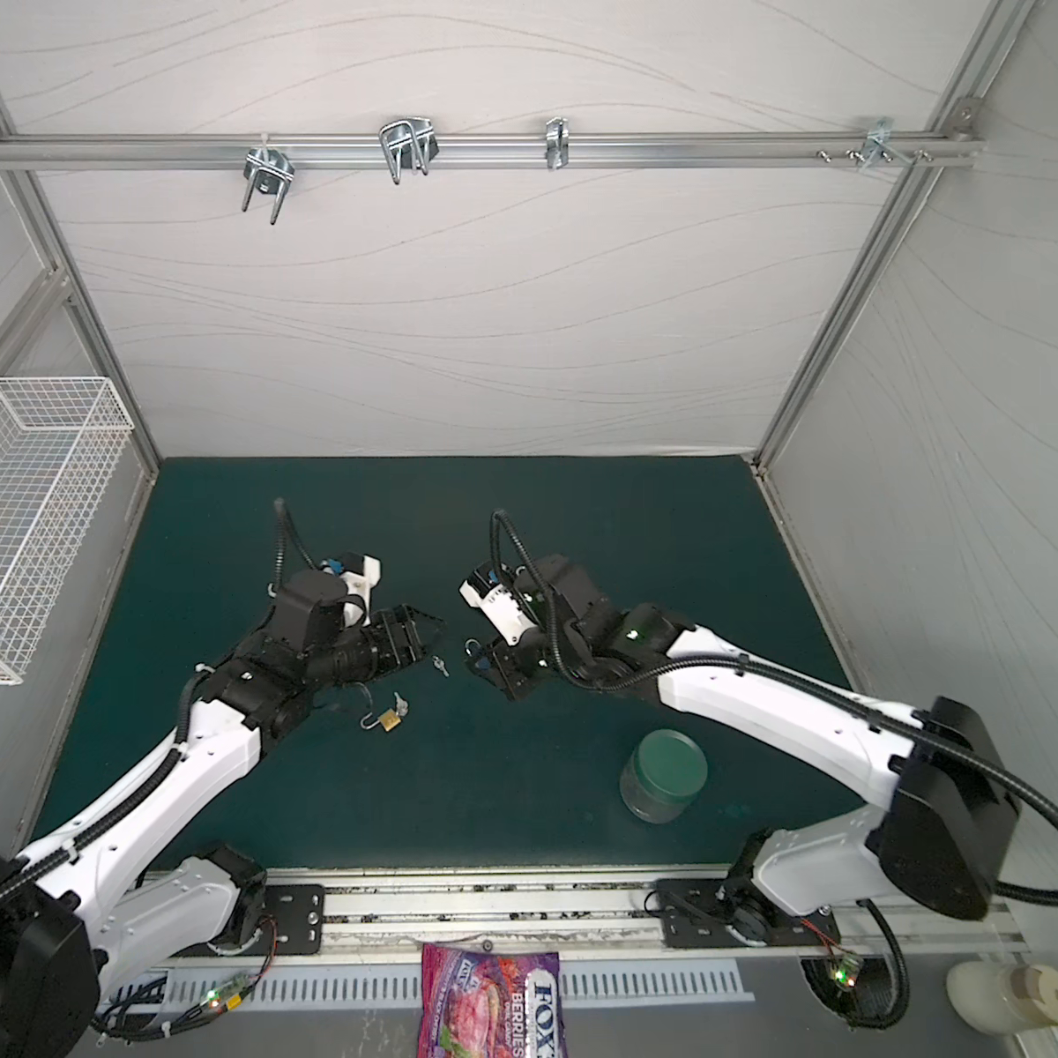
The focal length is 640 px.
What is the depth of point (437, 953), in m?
0.718
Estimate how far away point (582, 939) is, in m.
0.743
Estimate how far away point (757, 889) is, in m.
0.646
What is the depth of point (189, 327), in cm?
104.2
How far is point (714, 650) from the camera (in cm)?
55.7
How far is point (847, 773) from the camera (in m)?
0.468
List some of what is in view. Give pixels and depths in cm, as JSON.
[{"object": "brass padlock with key", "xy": [389, 719], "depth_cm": 90.4}, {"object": "white slotted cable duct", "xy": [268, 987], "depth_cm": 71.4}, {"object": "aluminium base rail", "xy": [566, 916], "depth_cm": 76.8}, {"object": "purple candy bag", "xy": [458, 985], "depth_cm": 69.1}]
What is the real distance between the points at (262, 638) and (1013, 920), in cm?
93.1
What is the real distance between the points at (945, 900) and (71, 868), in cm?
59.5
